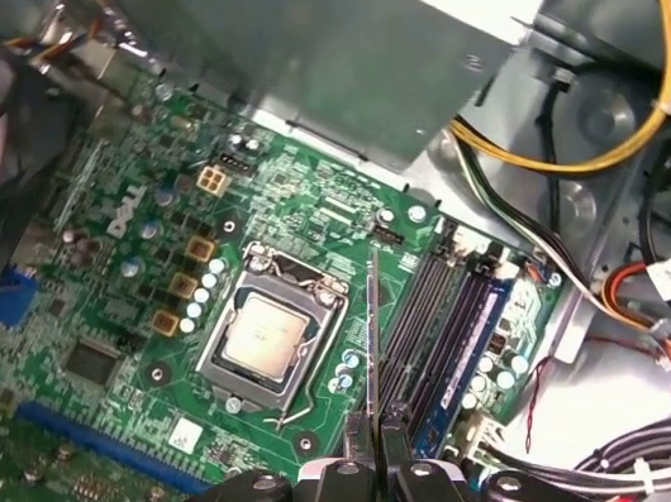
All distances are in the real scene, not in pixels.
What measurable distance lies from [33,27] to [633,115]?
0.908 ft

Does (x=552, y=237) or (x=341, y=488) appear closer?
(x=341, y=488)

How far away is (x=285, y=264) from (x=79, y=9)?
134 mm

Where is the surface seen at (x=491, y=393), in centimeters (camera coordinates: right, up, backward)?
(7.1, -6.5, -22.9)

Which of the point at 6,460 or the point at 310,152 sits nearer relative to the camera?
the point at 6,460

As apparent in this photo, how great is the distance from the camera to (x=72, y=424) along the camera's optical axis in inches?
8.86

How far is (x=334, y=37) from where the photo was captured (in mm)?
130

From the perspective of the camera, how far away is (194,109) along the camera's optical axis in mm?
235

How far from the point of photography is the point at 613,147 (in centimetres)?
25.2

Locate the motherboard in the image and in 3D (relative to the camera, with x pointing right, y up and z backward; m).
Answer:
(119,269), at (-0.099, -0.009, -0.233)

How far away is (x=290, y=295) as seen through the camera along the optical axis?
9.00 inches

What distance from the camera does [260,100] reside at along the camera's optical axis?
0.760 feet

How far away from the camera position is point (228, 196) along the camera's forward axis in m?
0.235

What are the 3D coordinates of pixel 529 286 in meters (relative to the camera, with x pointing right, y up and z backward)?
(0.093, -0.017, -0.238)

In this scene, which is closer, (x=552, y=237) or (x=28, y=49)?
(x=28, y=49)

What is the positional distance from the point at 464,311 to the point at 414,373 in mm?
36

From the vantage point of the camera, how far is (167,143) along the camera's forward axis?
234 millimetres

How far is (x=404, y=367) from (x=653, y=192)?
12.4 cm
